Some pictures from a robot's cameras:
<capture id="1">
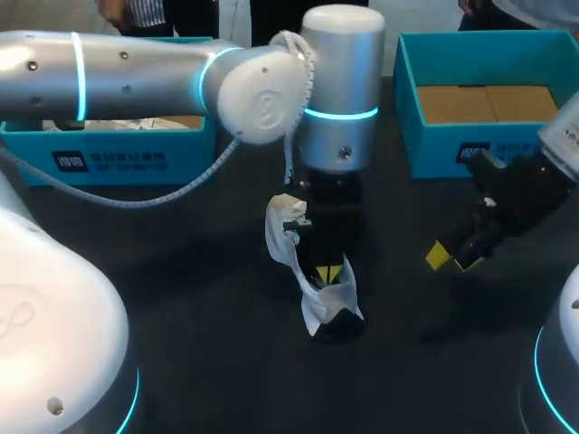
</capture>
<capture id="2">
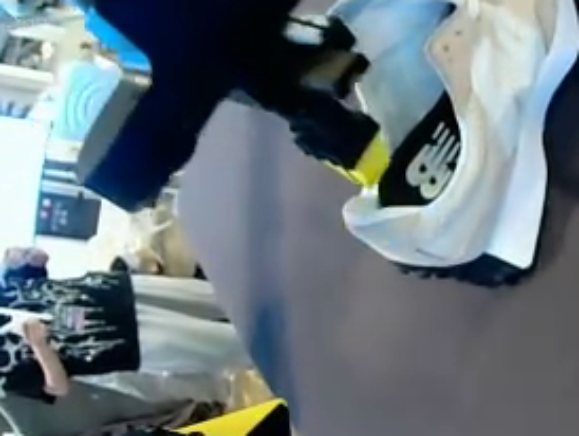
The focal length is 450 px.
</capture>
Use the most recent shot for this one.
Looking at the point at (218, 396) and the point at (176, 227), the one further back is the point at (176, 227).
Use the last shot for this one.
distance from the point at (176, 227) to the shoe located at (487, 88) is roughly 4.19 meters
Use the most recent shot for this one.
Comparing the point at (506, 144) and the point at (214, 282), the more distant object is the point at (214, 282).
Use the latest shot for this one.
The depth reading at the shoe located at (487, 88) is 0.23 meters.
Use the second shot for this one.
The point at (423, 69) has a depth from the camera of 0.28 meters.
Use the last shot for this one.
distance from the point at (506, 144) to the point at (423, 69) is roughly 0.08 meters
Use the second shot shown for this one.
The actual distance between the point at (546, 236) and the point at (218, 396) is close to 2.88 meters.
